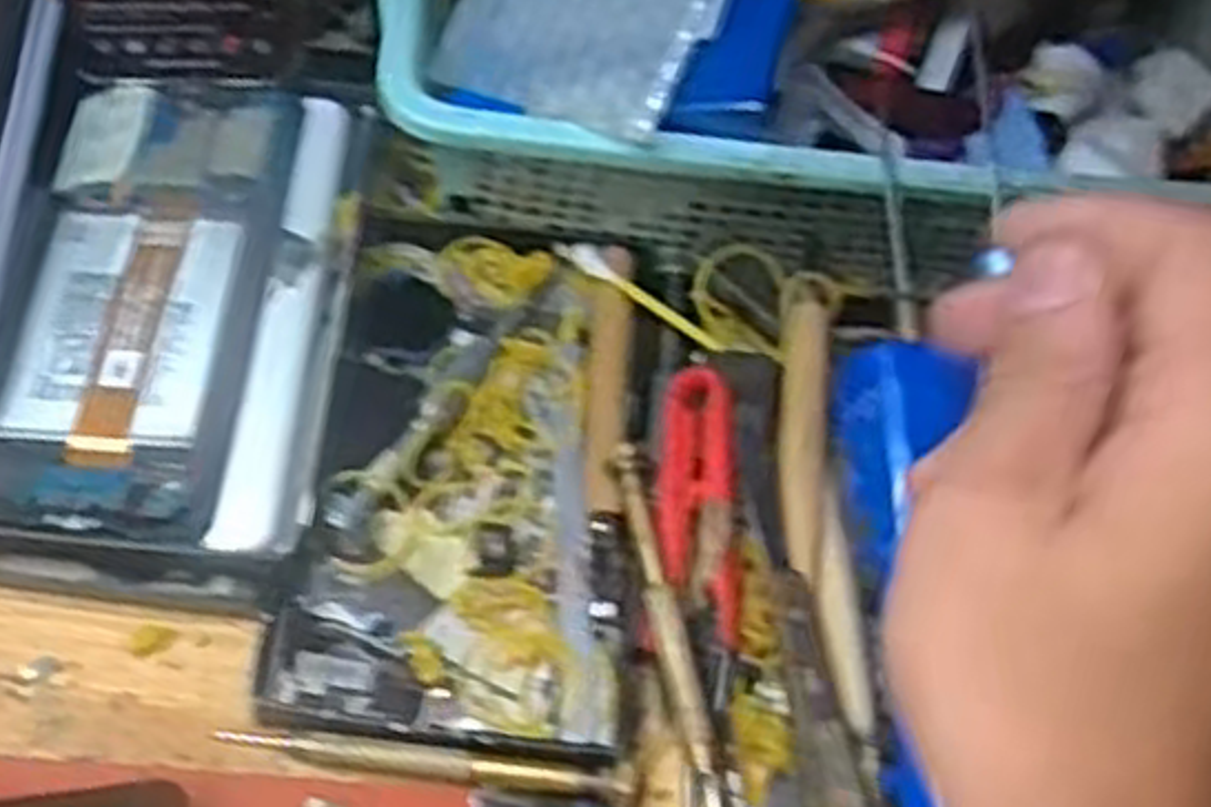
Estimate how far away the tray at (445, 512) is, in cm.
43.3
